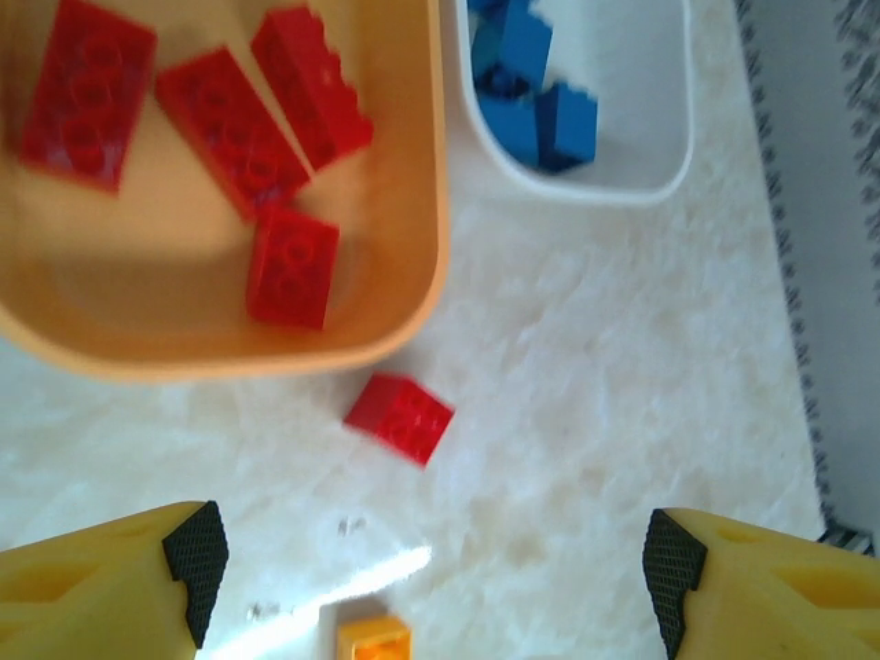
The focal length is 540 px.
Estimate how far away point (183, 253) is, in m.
0.231
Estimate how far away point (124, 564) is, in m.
0.068
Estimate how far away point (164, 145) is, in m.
0.228
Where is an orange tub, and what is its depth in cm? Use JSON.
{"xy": [124, 288], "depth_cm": 21.9}
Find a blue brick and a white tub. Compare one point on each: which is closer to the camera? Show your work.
Blue brick: at (567, 113), depth ≈ 30.6 cm
White tub: at (622, 48), depth ≈ 34.3 cm
Comparison: 30.6 < 34.3
Closer to the camera: blue brick
